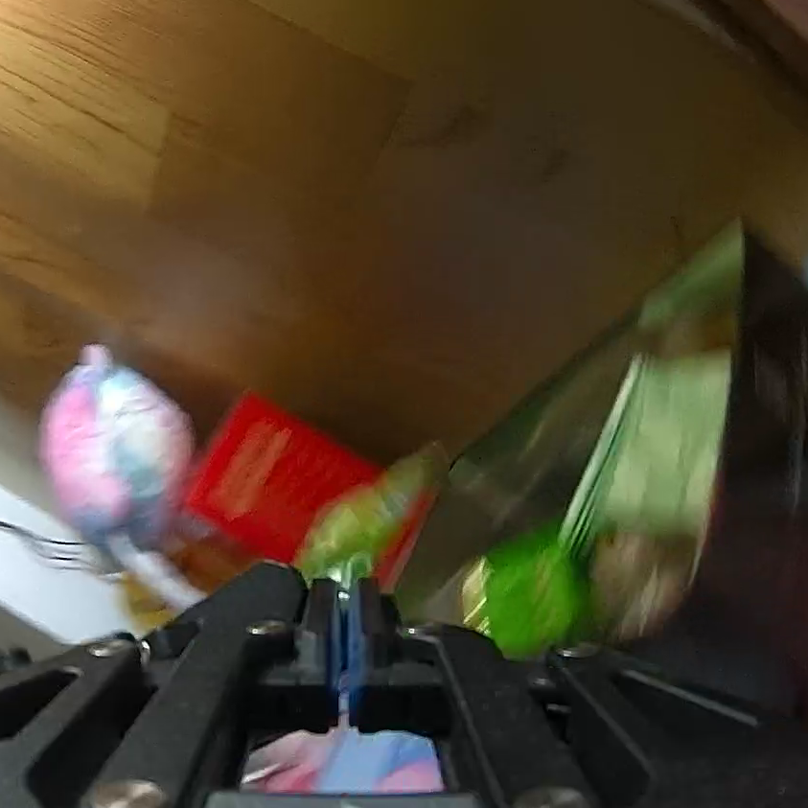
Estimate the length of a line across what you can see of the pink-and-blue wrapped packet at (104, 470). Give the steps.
Actual size ≈ 12.8 cm
Endpoints: (68, 521), (162, 391)
Size in the image = √((162 - 68)² + (521 - 391)²) = 160 px
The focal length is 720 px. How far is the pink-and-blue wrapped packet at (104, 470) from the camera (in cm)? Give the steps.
Distance from the camera = focal length × actual size / size in the image = 720 × 12.8 / 160 = 57.6 cm
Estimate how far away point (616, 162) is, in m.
0.32
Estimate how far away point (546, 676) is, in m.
0.08
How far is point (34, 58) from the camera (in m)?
0.38
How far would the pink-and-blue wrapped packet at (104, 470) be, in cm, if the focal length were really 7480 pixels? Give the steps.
Distance from the camera = focal length × actual size / size in the image = 7480 × 12.8 / 160 = 598.4 cm
